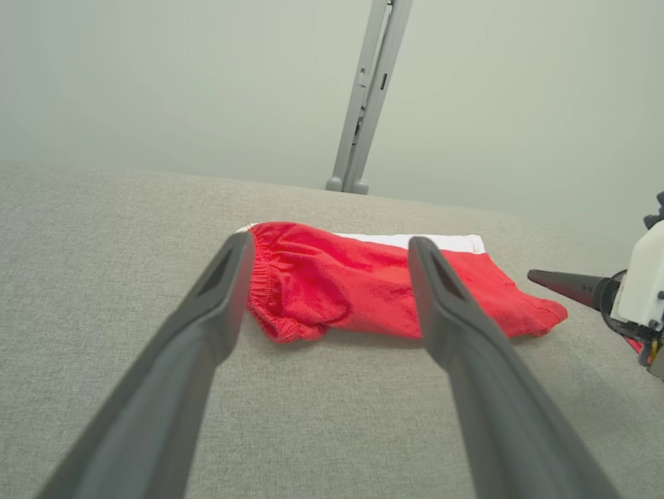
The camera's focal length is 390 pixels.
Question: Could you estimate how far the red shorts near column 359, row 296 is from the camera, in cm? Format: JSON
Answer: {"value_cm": 30.8}

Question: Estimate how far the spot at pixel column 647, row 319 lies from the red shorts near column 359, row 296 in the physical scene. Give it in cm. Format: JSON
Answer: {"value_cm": 18.7}

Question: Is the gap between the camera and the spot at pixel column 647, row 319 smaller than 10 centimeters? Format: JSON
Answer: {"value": false}

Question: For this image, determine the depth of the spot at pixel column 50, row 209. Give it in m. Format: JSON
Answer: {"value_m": 0.382}

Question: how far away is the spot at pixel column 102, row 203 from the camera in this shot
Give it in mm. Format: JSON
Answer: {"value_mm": 411}

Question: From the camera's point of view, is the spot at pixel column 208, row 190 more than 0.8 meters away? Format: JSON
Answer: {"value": false}

